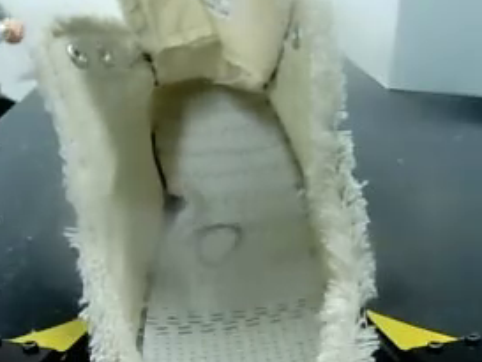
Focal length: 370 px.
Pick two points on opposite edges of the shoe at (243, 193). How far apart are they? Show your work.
Physical size ≈ 7.7 cm
Endpoints: (77, 224), (351, 174)
Size in pixels = √((351 − 77)² + (224 − 174)²) = 279 px
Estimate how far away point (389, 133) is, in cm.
26.2
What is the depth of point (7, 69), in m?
1.432
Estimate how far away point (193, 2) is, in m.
0.157
